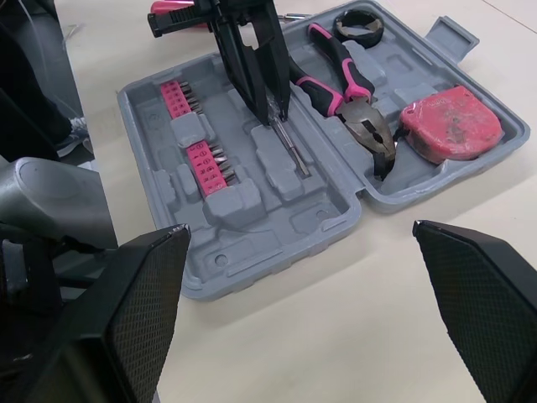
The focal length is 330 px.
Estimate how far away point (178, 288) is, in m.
0.089
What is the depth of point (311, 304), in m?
0.196
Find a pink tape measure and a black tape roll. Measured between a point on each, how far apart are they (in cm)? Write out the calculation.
Pink tape measure: at (448, 125), depth ~ 22.4 cm
Black tape roll: at (361, 26), depth ~ 30.9 cm
Difference in the image plane ~ 11.8 cm
Depth difference = 30.9 - 22.4 = 8.5 cm
Total distance = sqrt(difference in the image plane**2 + depth difference**2) = sqrt(11.8**2 + 8.5**2) = 14.5 cm
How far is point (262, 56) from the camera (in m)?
0.238
